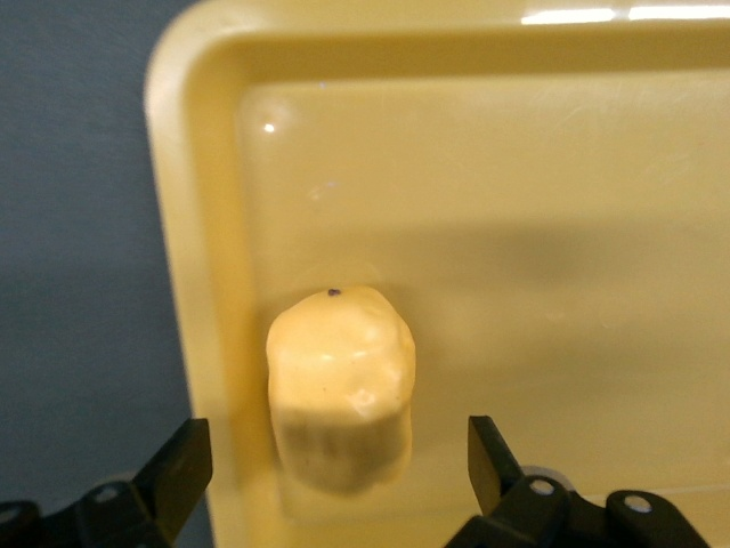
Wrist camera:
[INFO] the small oval yellow-tan potato_width: 5.5 centimetres
[INFO] the small oval yellow-tan potato distance to camera: 16.1 centimetres
[INFO] the small oval yellow-tan potato major axis length: 8.3 centimetres
